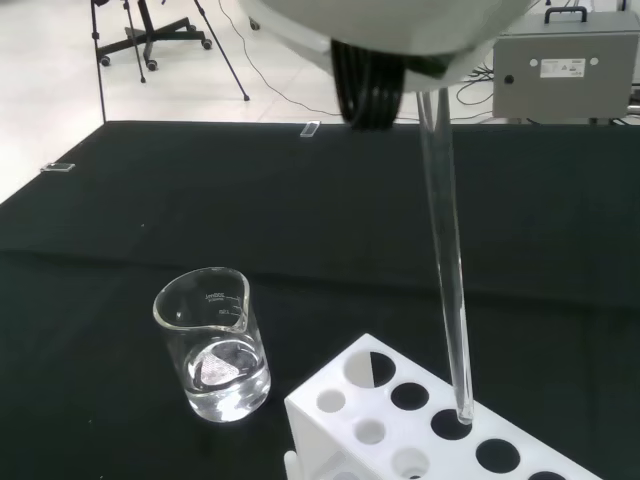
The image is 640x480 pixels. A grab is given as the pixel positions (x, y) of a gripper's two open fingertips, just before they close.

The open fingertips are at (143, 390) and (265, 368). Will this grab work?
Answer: No

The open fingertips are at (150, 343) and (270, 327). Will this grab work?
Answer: Yes

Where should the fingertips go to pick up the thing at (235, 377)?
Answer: [[149, 347], [269, 307]]

